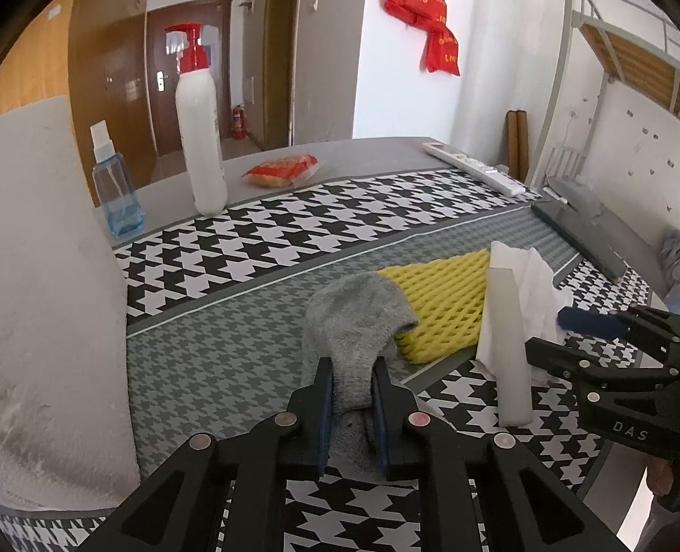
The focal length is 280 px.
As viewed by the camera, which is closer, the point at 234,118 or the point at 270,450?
the point at 270,450

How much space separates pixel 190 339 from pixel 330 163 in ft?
0.970

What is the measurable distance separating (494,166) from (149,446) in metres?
2.471

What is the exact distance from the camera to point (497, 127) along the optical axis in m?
1.651

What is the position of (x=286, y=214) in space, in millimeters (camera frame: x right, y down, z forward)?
(-51, -58, 260)

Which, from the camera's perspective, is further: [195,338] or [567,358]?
[195,338]

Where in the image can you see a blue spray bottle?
(114, 194)

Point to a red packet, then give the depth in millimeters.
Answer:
(283, 169), 293 millimeters

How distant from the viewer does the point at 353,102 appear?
1145mm

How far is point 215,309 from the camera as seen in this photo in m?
0.172

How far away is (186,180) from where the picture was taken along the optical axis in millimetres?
332

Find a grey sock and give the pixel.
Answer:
(355,322)

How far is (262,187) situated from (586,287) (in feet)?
1.230

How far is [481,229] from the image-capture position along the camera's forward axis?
264mm

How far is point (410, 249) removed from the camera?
22.7 cm

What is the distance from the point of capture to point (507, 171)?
1775 mm

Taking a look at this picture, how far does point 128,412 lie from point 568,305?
0.318 metres

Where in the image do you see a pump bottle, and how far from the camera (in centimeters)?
(200,126), 19.9 centimeters

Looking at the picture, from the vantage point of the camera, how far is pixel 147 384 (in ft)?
0.417

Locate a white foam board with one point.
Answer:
[34, 294]

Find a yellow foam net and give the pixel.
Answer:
(445, 304)

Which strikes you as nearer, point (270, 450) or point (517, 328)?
point (270, 450)

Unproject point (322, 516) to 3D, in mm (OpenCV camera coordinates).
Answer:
(-9, 103, 88)
